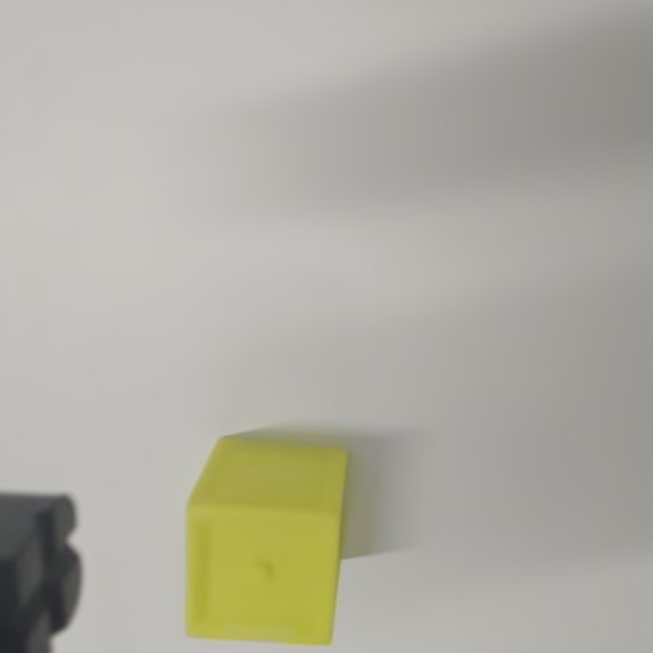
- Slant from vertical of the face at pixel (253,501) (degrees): 3
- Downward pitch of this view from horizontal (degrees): 73
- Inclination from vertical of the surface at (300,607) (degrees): 87
